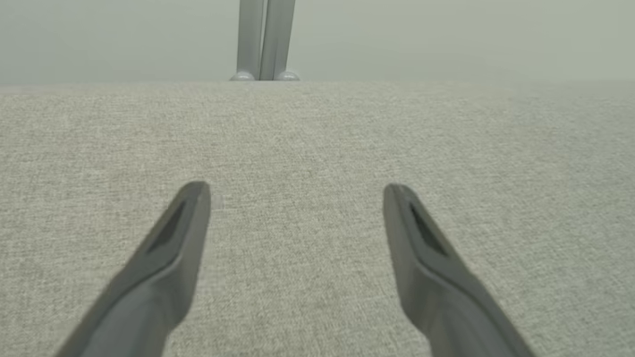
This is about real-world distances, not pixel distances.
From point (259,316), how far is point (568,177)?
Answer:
Roughly 0.212 m in a straight line.
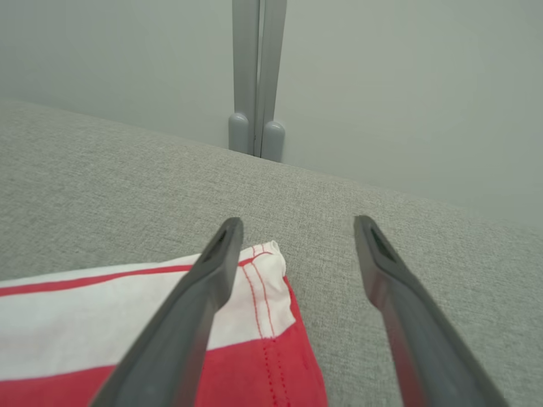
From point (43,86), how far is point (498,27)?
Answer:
Roughly 0.801 m in a straight line.
